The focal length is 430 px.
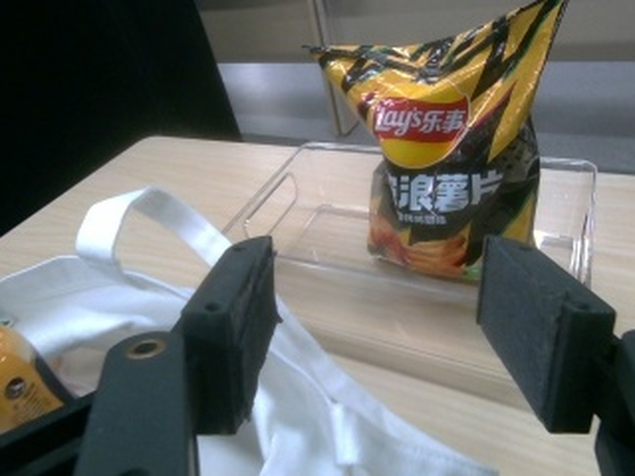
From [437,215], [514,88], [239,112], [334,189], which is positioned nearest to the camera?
[514,88]

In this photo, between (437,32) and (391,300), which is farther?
(437,32)

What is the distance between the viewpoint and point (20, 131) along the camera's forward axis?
122.4 centimetres

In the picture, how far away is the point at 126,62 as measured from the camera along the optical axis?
142.7 centimetres

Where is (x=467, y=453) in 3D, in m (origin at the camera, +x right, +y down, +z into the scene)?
(0.090, 0.129, 0.252)

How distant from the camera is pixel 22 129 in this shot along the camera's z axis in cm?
122.6

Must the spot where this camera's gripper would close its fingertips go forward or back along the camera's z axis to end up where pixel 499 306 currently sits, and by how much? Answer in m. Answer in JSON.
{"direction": "back", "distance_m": 0.022}

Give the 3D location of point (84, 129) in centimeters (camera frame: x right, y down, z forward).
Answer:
(-73.0, -34.0, 138.8)

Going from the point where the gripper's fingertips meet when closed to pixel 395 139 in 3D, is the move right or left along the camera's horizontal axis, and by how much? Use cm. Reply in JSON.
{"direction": "right", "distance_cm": 3.2}

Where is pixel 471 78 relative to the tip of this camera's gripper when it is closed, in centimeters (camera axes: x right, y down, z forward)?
(7.3, -9.8, 13.0)

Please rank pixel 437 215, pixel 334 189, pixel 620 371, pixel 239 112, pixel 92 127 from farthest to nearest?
pixel 239 112 → pixel 92 127 → pixel 334 189 → pixel 437 215 → pixel 620 371

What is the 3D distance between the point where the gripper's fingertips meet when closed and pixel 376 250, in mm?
247

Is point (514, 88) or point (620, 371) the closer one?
point (620, 371)

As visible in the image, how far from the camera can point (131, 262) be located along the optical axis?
46.9 cm

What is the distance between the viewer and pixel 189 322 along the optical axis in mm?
70

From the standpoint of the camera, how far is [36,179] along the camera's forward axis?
4.204 feet

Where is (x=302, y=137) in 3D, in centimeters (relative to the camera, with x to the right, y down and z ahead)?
(-6.2, -44.0, 190.5)

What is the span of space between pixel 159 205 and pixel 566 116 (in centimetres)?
181.5

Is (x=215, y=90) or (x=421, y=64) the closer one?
(x=421, y=64)

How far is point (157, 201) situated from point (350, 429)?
21.5cm

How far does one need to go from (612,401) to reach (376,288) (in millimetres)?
302

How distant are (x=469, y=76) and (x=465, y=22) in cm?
133.6

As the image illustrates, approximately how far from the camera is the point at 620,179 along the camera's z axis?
40.1 centimetres

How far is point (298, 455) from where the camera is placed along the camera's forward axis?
0.655 ft

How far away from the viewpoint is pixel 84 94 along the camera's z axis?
1369mm

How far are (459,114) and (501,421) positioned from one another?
19.0cm

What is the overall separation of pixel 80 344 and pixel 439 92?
0.271 m
